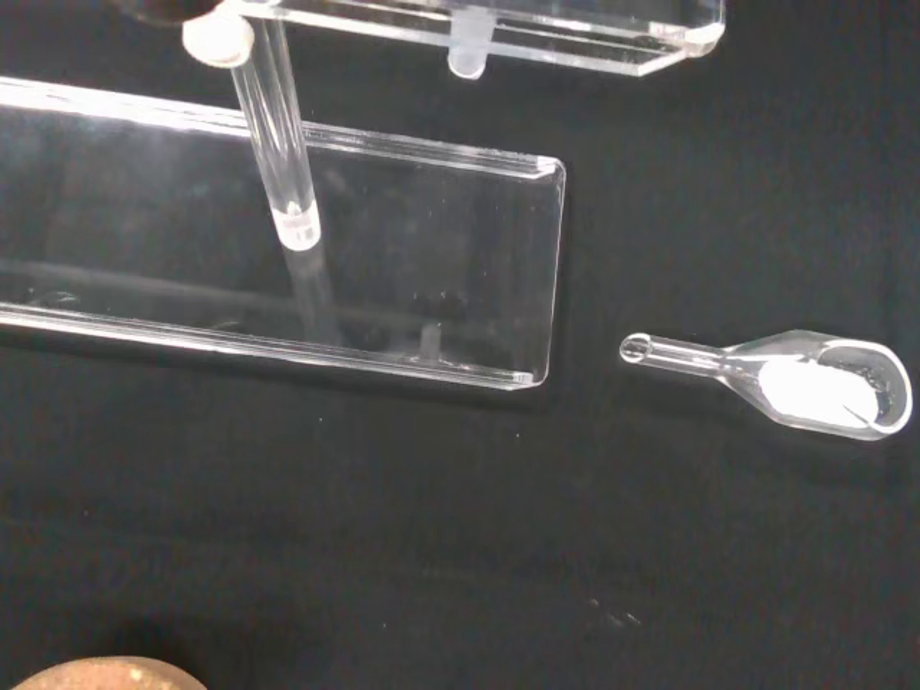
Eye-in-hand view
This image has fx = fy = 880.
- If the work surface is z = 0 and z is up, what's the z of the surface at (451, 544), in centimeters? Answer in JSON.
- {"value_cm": 0}
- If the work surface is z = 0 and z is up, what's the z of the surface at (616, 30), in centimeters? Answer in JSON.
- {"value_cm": 19}
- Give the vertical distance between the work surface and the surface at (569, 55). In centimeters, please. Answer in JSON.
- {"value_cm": 18}
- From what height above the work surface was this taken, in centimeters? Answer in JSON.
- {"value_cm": 31}
